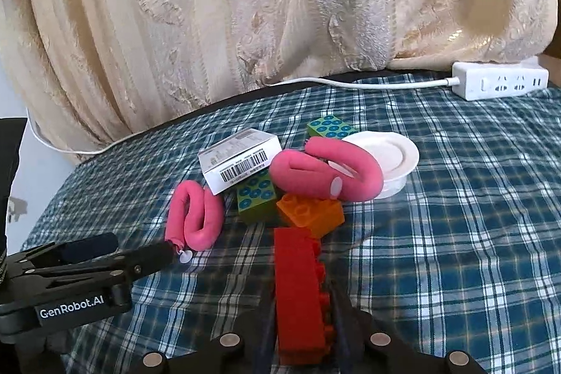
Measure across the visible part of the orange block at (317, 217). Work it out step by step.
True size ≈ 4.0 cm
Endpoints: (281, 213), (344, 221)
Size in pixels = √((344 - 281)² + (221 - 213)²) = 64 px
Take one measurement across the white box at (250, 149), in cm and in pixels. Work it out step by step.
True size ≈ 6.2 cm
Endpoints: (203, 176), (276, 135)
Size in pixels = √((276 - 203)² + (176 - 135)²) = 84 px
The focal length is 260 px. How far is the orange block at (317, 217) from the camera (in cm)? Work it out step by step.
Depth = focal length · true size / size in pixels = 260 · 4.0 / 64 = 16.2 cm
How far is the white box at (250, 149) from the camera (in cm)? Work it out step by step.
Depth = focal length · true size / size in pixels = 260 · 6.2 / 84 = 19.2 cm
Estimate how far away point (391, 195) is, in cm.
17.6
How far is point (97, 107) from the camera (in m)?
0.398
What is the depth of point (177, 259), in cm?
18.4
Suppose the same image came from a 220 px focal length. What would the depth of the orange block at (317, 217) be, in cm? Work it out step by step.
Depth = focal length · true size / size in pixels = 220 · 4.0 / 64 = 13.8 cm
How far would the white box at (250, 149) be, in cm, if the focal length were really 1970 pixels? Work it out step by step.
Depth = focal length · true size / size in pixels = 1970 · 6.2 / 84 = 145.4 cm
